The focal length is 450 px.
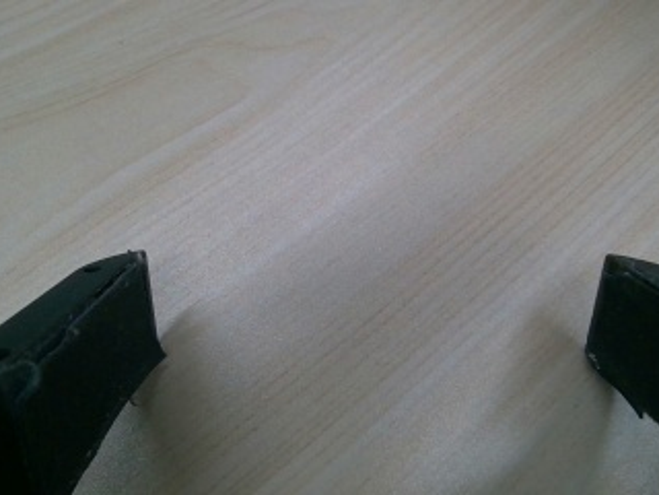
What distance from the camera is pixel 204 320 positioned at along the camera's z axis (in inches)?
4.90

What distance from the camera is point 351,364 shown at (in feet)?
0.39

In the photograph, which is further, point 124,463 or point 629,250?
point 629,250

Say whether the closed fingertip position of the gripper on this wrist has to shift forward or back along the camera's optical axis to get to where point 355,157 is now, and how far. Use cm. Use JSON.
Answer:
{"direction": "forward", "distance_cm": 3.2}

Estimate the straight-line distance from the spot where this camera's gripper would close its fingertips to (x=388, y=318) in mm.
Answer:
18

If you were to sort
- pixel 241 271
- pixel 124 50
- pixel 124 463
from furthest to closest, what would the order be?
pixel 124 50 → pixel 241 271 → pixel 124 463

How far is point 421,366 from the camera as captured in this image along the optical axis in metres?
0.12

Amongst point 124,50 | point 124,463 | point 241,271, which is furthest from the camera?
point 124,50

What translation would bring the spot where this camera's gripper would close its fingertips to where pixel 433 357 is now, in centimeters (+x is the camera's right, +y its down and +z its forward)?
(1.8, 2.2, 0.7)

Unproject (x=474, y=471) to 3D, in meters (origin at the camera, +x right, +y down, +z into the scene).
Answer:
(0.036, 0.055, 0.110)

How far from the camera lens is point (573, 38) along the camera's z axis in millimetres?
169

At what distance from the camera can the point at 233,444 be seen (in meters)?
0.11

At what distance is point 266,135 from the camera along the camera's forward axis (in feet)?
0.49

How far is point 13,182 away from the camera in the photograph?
0.14 metres

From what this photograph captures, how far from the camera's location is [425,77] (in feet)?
0.53

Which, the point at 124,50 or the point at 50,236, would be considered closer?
the point at 50,236

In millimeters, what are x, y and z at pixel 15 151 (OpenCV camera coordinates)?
(-103, -31, 146)

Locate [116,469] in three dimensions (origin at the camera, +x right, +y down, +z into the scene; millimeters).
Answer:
(-43, 45, 90)

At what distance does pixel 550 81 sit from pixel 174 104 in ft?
0.44

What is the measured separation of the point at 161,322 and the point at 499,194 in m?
0.11

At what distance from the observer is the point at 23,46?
16.5cm

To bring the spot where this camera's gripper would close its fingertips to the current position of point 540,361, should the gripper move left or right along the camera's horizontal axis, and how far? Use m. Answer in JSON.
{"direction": "right", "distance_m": 0.047}

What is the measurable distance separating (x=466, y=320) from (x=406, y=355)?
20 mm

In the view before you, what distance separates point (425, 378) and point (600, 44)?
14.4 cm

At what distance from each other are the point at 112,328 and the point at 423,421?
7.8cm

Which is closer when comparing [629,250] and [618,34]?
[629,250]

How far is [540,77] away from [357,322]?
0.372 ft
